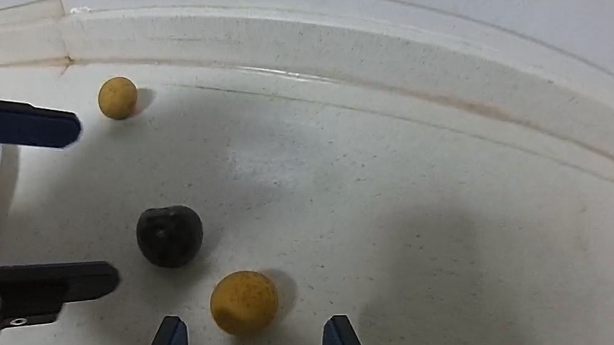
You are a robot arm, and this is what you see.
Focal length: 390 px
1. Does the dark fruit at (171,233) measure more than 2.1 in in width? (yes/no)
no
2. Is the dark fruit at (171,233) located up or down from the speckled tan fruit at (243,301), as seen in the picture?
up
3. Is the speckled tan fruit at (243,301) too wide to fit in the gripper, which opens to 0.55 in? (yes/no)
yes
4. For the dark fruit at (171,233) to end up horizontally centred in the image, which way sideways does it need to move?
right
